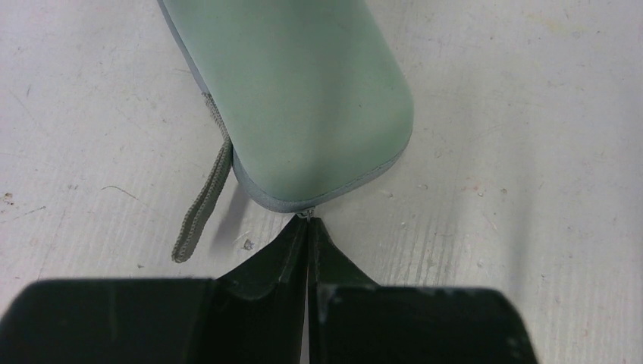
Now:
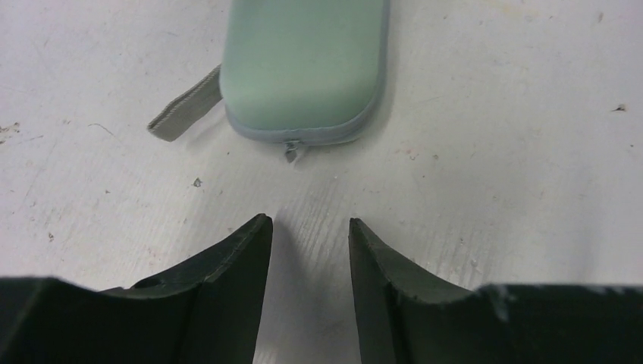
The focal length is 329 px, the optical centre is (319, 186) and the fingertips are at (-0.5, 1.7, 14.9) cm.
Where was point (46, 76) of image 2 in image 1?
[36, 133]
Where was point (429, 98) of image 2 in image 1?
[488, 127]
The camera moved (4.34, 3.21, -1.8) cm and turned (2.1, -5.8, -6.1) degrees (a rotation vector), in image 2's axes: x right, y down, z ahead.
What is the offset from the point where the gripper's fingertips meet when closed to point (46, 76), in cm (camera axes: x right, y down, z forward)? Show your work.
Same point in image 1: (36, 133)
Lens distortion: small
Without the rotation = (36, 133) rotated by (-2.1, 5.8, 6.1) degrees = (97, 123)
Parallax in x = 97 - 46 = 51 px
Pixels from centre = 97 - 319 = -222 px
Depth = (focal length · move right - pixels from centre · move ahead) / parallax = (329 · 4.34 - (-222) · (-1.8)) / 51 = (1427.86 - 399.6) / 51 = 1028.26 / 51 = 20.2 cm
Right of the camera ≈ -17.0 cm
Down from the camera ≈ -6.8 cm
From the fingertips = (right, down, depth) - fingertips = (-17.0, -6.8, 20.2) - (-0.5, 1.7, 14.9) = (-16.5, -8.5, 5.3) cm
Between the fingers? no
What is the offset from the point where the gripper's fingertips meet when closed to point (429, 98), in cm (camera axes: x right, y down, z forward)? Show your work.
Same point in image 1: (488, 127)
Lens distortion: small
Without the rotation = (488, 127) rotated by (-2.1, 5.8, 6.1) degrees = (537, 157)
Parallax in x = 537 - 429 = 108 px
Pixels from centre = 537 - 319 = 218 px
Depth = (focal length · move right - pixels from centre · move ahead) / parallax = (329 · 4.34 - 218 · (-1.8)) / 108 = (1427.86 - (-392.4)) / 108 = 1820.26 / 108 = 16.9 cm
Right of the camera = (x - centre x) · depth / focal length = (429 - 319) · 16.9 / 329 = 5.7 cm
Down from the camera = (y - centre y) · depth / focal length = (98 - 186) · 16.9 / 329 = -4.5 cm
From the fingertips = (right, down, depth) - fingertips = (5.7, -4.5, 16.9) - (-0.5, 1.7, 14.9) = (6.2, -6.2, 2.0) cm
Between the fingers? no
